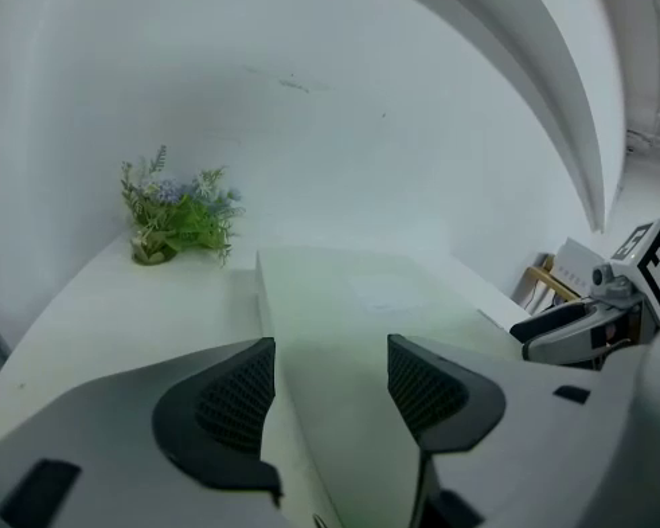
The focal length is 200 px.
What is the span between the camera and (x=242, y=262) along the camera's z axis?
310mm

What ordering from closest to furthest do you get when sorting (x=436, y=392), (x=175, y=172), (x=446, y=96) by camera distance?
1. (x=436, y=392)
2. (x=175, y=172)
3. (x=446, y=96)

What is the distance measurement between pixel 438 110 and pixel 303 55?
305 millimetres

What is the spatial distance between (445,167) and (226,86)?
48.7 cm

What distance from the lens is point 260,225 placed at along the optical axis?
36.7 centimetres

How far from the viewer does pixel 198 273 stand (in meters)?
0.258

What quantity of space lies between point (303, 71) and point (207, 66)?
0.508 ft

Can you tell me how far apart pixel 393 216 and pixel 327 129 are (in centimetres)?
24.3

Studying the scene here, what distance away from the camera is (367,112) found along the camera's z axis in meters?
0.306

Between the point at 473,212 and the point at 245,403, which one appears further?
the point at 473,212

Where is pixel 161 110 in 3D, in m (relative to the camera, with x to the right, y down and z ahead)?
(-0.269, -0.231, 0.209)

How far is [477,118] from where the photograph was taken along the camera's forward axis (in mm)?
364

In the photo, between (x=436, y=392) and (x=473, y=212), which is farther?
(x=473, y=212)

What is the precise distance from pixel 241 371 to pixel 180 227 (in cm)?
24.6

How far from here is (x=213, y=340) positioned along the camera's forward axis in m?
0.190

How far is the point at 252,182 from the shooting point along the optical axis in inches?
12.58

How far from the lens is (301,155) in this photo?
1.050 ft

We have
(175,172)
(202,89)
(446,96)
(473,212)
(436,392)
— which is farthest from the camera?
(473,212)

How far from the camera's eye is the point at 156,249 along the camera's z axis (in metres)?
0.232

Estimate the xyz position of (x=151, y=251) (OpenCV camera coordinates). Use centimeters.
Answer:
(-24.7, -0.9, 22.9)

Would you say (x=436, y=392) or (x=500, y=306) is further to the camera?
(x=500, y=306)

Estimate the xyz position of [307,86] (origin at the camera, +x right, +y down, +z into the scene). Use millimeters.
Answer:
(-39, -289, 257)

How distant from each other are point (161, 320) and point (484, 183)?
0.760 m
